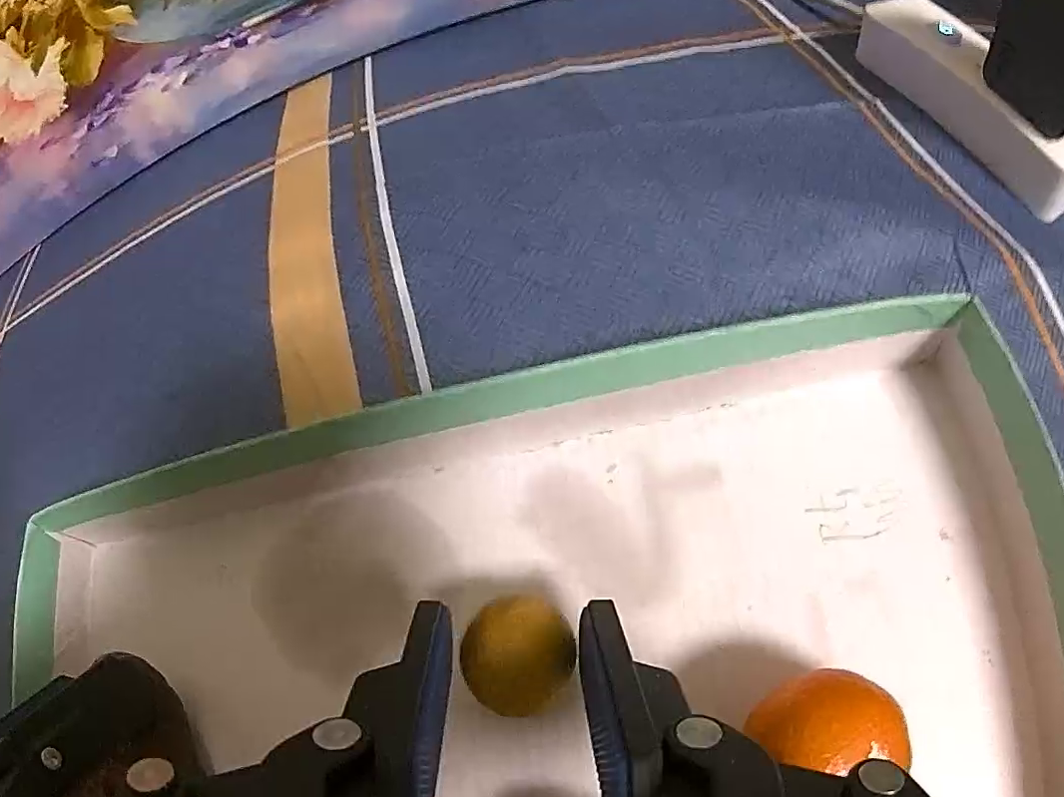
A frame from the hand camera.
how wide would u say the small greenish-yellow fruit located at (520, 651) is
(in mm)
Best guess: 24 millimeters.
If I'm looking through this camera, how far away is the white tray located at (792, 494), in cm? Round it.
14 centimeters or so.
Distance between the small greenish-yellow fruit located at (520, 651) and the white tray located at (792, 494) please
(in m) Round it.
Estimated: 0.08 meters.
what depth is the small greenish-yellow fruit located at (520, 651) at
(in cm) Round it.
The depth is 12 centimeters.
